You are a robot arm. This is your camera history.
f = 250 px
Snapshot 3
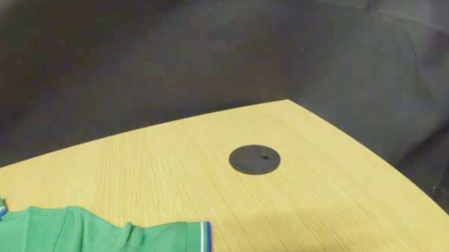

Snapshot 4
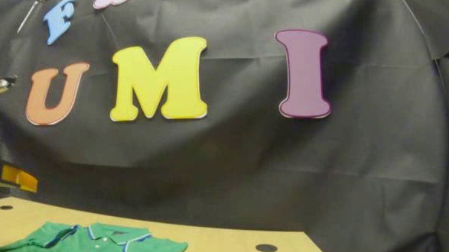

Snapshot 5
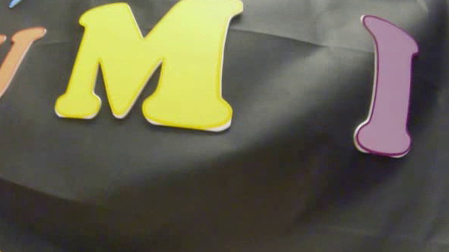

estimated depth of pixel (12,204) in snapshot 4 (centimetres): 62
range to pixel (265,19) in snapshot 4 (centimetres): 73
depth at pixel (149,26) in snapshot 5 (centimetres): 43
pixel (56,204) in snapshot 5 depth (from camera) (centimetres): 36
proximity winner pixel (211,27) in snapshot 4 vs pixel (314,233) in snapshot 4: pixel (314,233) in snapshot 4
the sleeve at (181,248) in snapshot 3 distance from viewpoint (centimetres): 16
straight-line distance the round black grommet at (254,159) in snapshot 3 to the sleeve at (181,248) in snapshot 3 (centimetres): 15
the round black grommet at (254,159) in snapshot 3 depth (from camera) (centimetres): 28
